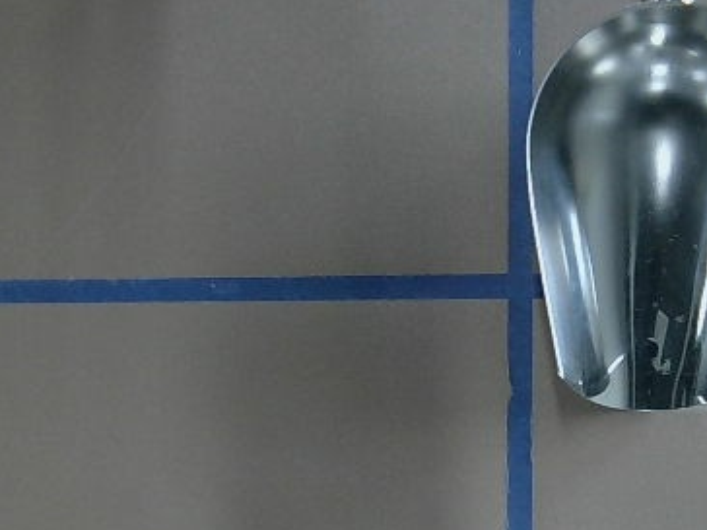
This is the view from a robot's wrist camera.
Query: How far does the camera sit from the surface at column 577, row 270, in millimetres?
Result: 325 mm
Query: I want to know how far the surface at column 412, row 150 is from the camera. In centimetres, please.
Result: 37.1 cm
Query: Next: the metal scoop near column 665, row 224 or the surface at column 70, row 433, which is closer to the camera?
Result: the metal scoop near column 665, row 224
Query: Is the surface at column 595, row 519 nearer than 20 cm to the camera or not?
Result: no
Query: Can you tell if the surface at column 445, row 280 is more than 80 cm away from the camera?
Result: no
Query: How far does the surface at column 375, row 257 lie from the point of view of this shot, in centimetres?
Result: 36.9 cm
